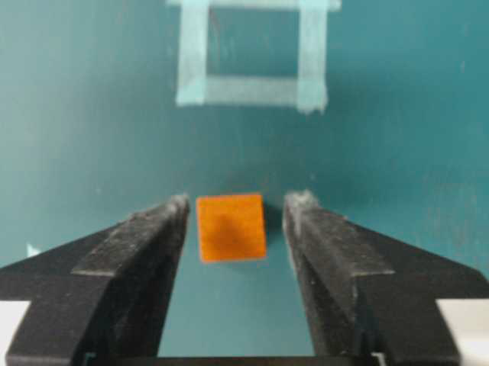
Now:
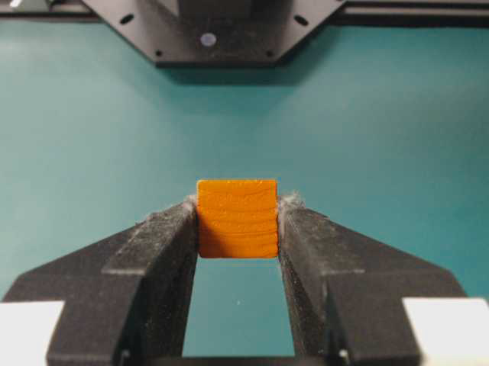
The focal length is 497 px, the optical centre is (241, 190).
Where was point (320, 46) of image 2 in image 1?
out of view
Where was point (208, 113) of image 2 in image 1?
out of view
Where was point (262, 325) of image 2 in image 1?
out of view
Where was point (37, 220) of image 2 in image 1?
out of view
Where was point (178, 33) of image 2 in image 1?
out of view
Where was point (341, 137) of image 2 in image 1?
out of view
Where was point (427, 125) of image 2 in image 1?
out of view
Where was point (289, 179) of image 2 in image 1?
out of view
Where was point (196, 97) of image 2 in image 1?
out of view
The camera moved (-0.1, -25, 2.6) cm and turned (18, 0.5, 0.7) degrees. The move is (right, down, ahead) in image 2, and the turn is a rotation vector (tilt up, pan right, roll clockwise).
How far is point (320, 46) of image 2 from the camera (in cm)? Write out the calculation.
In image 1: out of view, so can't triangulate
Depth by eye ≈ 35.4 cm
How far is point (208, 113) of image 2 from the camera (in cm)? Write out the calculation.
In image 1: out of view, so can't triangulate
Depth by eye ≈ 33.3 cm
